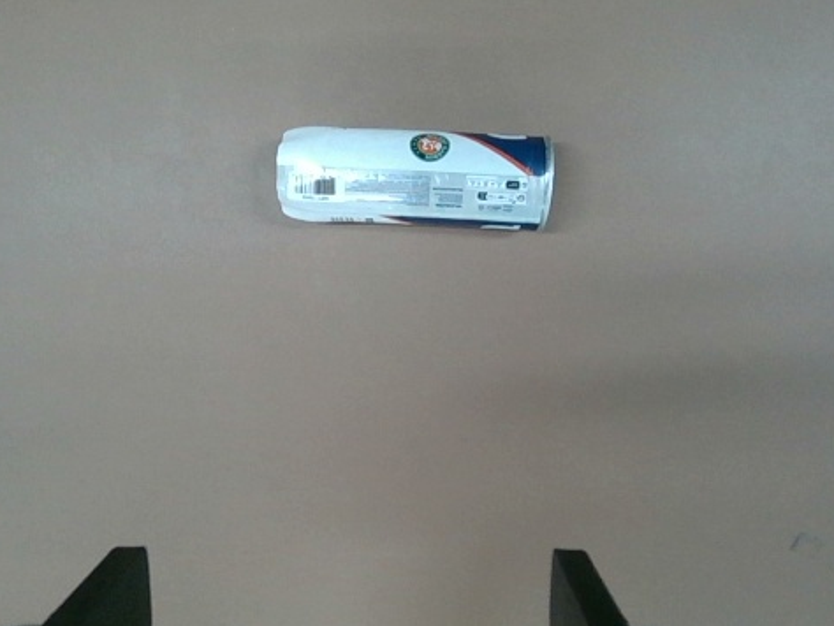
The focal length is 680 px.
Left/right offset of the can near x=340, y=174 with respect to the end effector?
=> Left by 3.1 centimeters
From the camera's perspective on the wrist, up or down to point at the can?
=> Up
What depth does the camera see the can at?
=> ~51.8 centimeters
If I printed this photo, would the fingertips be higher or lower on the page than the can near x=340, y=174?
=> Lower
